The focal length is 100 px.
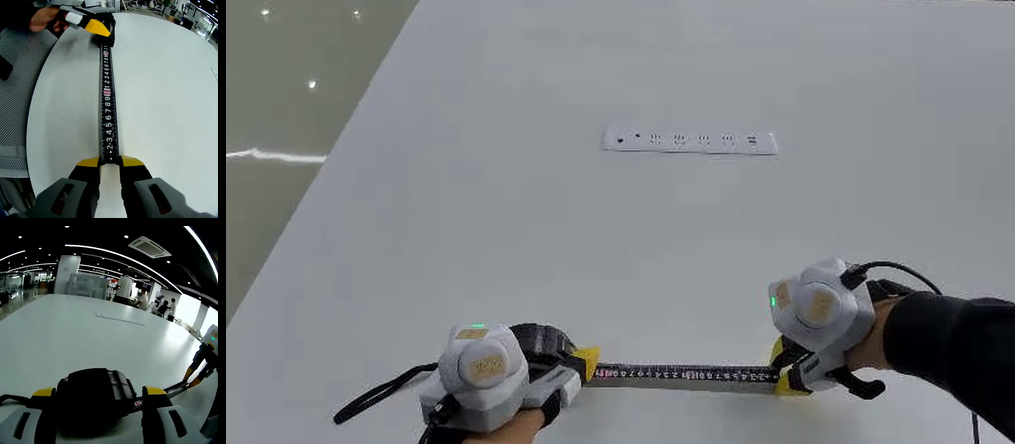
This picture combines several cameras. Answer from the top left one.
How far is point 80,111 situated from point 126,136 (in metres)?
0.081

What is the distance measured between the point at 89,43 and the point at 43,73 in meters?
0.143

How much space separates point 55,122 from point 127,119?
0.119 meters

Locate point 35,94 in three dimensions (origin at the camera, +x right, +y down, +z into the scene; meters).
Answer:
(-0.164, -0.032, 0.169)

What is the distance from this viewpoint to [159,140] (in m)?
0.129

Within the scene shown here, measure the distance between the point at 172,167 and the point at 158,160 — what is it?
1.30 inches

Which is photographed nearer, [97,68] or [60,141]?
[60,141]

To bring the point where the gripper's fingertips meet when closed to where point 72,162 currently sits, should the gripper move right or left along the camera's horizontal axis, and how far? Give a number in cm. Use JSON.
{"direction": "left", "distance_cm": 5.9}

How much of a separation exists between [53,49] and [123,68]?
0.233 m

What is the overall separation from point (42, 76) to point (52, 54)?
0.087 metres

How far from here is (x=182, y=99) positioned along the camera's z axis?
14.9 centimetres

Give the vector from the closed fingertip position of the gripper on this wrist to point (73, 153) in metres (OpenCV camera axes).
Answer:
(-0.057, 0.002, 0.004)

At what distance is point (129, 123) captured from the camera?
140 mm

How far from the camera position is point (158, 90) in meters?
0.156

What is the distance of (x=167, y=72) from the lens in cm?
17.0

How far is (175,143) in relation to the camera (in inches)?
4.87

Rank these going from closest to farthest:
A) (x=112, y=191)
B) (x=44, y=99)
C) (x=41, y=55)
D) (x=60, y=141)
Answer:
(x=112, y=191), (x=60, y=141), (x=44, y=99), (x=41, y=55)

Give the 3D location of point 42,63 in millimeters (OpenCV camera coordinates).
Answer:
(-208, -143, 223)

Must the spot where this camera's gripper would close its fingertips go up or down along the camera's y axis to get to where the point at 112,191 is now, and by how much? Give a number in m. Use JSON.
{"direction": "down", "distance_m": 0.060}

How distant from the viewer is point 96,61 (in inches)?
7.27

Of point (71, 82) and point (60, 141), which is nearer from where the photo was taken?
point (60, 141)

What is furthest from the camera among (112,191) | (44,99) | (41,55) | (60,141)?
(41,55)

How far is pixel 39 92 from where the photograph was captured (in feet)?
0.557

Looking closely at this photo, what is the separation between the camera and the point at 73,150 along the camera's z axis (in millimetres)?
130

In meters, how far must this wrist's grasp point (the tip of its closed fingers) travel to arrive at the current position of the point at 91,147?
0.029

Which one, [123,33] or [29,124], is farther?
[123,33]

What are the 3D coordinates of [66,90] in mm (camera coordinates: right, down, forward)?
(-79, -35, 165)
